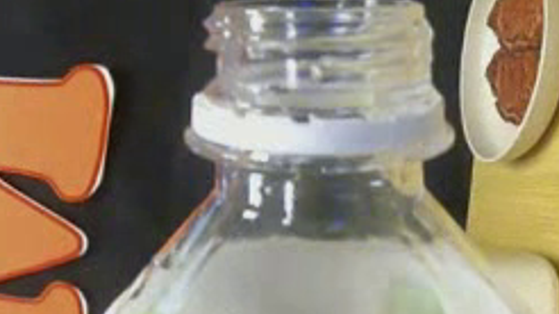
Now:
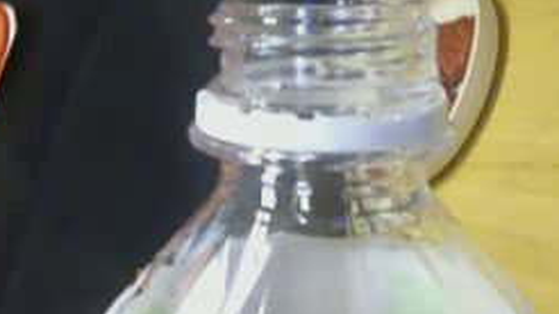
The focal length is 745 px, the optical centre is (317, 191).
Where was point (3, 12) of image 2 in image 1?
[98, 74]
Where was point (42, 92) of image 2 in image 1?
[153, 144]
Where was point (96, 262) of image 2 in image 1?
hidden
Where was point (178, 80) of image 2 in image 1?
hidden
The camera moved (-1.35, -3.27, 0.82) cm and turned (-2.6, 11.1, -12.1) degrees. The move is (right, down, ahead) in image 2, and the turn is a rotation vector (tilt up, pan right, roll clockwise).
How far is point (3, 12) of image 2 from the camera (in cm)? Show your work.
Same point in image 1: (98, 74)
Lens distortion: too large to triangulate
Depth by eye: about 64.6 cm
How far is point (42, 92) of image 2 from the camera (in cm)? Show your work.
Same point in image 1: (153, 144)
Lens distortion: too large to triangulate
Depth by eye: about 66.4 cm
